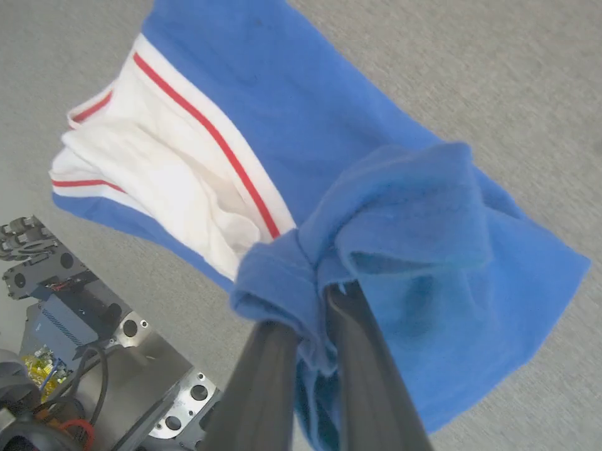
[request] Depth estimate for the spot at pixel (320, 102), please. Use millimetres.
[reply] It's roughly 166 mm from the lens.
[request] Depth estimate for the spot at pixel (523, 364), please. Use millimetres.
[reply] It's roughly 152 mm from the lens.
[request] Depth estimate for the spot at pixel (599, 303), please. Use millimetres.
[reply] It's roughly 156 mm from the lens.
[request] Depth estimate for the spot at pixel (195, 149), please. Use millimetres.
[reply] It's roughly 179 mm from the lens.
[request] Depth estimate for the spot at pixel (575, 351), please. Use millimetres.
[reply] It's roughly 161 mm from the lens.
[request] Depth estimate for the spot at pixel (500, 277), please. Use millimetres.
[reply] It's roughly 145 mm from the lens.
